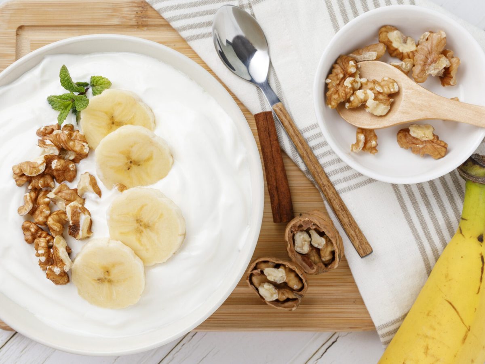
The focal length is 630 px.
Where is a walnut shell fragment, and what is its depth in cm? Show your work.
Location: (318, 240)
Endpoints: (301, 213), (327, 270)
Apparent span = √((327 - 301)² + (270 - 213)²) = 63 px
Physical span ≈ 3.5 cm
Distance = focal length · physical span / apparent span = 630 · 3.5 / 63 = 35.0 cm
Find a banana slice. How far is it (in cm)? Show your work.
Location: (131, 157)
Endpoints: (96, 160), (170, 155)
Apparent span = √((170 - 96)² + (160 - 155)²) = 74 px
Physical span ≈ 3.9 cm
Distance = focal length · physical span / apparent span = 630 · 3.9 / 74 = 33.2 cm
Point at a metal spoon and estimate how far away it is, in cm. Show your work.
Location: (255, 69)
Endpoints: (220, 9), (367, 254)
Apparent span = √((367 - 220)² + (254 - 9)²) = 286 px
Physical span ≈ 16.5 cm
Distance = focal length · physical span / apparent span = 630 · 16.5 / 286 = 36.3 cm
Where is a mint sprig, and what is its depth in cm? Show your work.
Location: (72, 97)
Endpoints: (53, 108), (105, 77)
Apparent span = √((105 - 53)² + (108 - 77)²) = 61 px
Physical span ≈ 3.2 cm
Distance = focal length · physical span / apparent span = 630 · 3.2 / 61 = 33.0 cm
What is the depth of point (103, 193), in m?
0.336
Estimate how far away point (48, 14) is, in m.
0.368
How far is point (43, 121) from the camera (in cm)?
33.6
